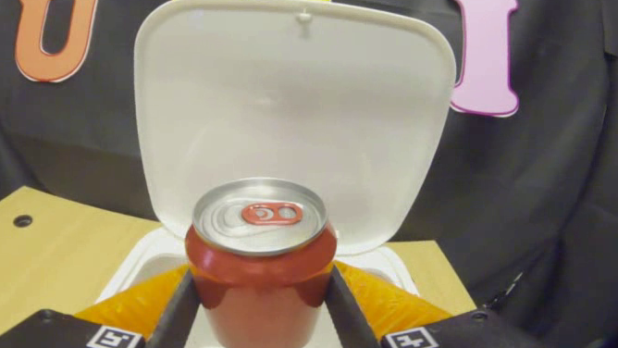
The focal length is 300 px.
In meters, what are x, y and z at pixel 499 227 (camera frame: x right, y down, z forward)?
(0.506, 0.175, 0.654)

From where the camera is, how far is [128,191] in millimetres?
588

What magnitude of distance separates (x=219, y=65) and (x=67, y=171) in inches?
27.26

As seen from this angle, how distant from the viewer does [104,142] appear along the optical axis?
0.527m

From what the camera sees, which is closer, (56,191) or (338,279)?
(338,279)

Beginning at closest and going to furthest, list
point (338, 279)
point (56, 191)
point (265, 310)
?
1. point (265, 310)
2. point (338, 279)
3. point (56, 191)

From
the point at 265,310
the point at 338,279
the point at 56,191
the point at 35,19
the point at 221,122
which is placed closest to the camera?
the point at 265,310

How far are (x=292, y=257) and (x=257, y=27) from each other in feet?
0.418

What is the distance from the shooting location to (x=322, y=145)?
0.179 meters

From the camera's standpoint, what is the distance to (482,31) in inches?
16.90

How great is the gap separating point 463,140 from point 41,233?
95.5 centimetres

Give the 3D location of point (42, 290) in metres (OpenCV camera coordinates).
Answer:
(-0.468, 0.276, 0.334)

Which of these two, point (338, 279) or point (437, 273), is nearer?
point (338, 279)

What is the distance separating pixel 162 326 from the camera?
0.081m

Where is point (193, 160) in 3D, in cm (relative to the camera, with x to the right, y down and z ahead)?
(-7.3, -0.9, 17.8)

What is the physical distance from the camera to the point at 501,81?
0.463m

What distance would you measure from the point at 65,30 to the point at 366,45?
0.680 meters

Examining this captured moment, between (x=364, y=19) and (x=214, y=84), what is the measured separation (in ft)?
0.305

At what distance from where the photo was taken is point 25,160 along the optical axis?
21.36 inches

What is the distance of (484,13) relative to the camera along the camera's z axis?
41.3 cm

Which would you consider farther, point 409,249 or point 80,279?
point 409,249

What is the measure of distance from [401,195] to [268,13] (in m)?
0.155

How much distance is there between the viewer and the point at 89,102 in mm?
487
